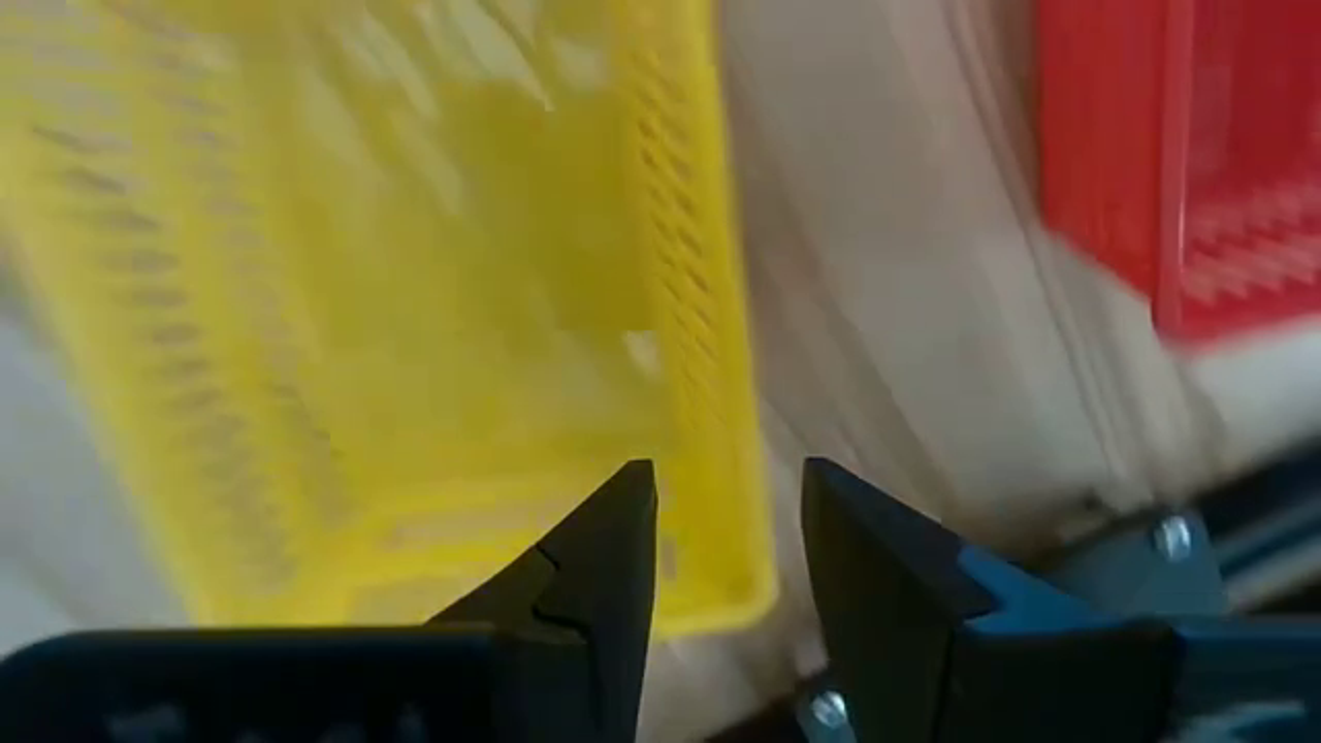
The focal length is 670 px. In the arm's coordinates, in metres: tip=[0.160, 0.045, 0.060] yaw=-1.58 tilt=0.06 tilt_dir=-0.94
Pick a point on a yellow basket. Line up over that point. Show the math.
Yellow basket: pixel (368, 205)
Spot straight below the gripper: (700, 366)
Offset right in the picture ≈ -0.079 m
Offset up in the picture ≈ 0.040 m
Picture right, in the arm's axes = (cos(yaw), sin(yaw)) = (cos(-1.58), sin(-1.58)) = (-0.009, -1.000)
Picture up, in the arm's axes = (-sin(yaw), cos(yaw)) = (1.000, -0.009)
Move = offset right × picture right + offset up × picture up = -0.079 × (-0.009, -1.000) + 0.040 × (1.000, -0.009) = (0.041, 0.079) m
Goal = tip + move = (0.160, 0.045) + (0.041, 0.079) = (0.201, 0.124) m
Length of the move = √(0.041² + 0.079²) = 0.089 m
Already lined up (within 0.02 m)? 0.089 ≥ 0.02, so no
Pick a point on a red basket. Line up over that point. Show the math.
Red basket: pixel (1181, 79)
Spot straight below the gripper: (700, 366)
Offset right in the picture ≈ 0.078 m
Offset up in the picture ≈ 0.064 m
Picture right, in the arm's axes = (cos(yaw), sin(yaw)) = (cos(-1.58), sin(-1.58)) = (-0.009, -1.000)
Picture up, in the arm's axes = (-sin(yaw), cos(yaw)) = (1.000, -0.009)
Move = offset right × picture right + offset up × picture up = 0.078 × (-0.009, -1.000) + 0.064 × (1.000, -0.009) = (0.063, -0.079) m
Goal = tip + move = (0.160, 0.045) + (0.063, -0.079) = (0.223, -0.034) m
Length of the move = √(0.063² + (-0.079)²) = 0.101 m
Already lined up (within 0.02 m)? 0.101 ≥ 0.02, so no
